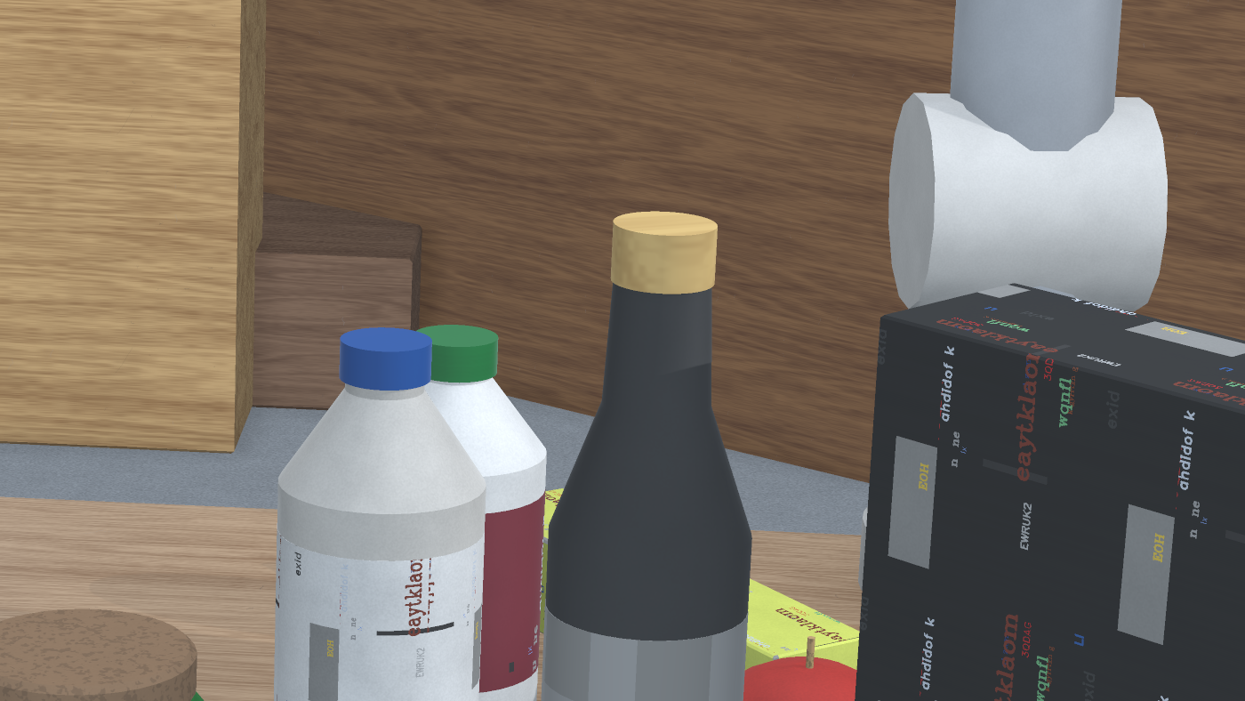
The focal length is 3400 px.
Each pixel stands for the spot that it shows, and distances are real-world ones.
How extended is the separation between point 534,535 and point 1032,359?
1.091 feet

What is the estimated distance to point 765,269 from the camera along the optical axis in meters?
4.221

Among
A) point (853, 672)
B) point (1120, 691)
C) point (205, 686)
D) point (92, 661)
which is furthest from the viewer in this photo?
point (205, 686)

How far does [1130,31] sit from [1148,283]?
8.552ft

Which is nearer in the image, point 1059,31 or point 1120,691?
point 1120,691

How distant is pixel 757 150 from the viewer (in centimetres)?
419.3

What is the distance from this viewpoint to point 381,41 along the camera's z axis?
4.501 metres

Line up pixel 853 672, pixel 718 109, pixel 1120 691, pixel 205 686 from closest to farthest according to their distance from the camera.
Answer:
pixel 1120 691 → pixel 853 672 → pixel 205 686 → pixel 718 109

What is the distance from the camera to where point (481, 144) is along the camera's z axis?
4438mm

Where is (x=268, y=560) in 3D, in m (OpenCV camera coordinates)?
(-0.144, 0.085, 1.382)

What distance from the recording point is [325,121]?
4.584 meters

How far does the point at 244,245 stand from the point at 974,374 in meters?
3.326

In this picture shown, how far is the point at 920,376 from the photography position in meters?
0.945

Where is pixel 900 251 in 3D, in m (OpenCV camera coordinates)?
(0.110, -0.039, 1.346)

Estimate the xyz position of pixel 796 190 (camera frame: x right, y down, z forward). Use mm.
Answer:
(213, -196, 4172)

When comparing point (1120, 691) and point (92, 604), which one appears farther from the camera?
point (92, 604)

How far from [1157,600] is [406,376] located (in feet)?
0.971

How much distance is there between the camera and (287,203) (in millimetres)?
4611

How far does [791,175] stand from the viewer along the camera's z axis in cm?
417.2

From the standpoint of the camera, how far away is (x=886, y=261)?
13.508 feet

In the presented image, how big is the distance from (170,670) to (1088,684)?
0.265 m

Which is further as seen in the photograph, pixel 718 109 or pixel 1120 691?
pixel 718 109
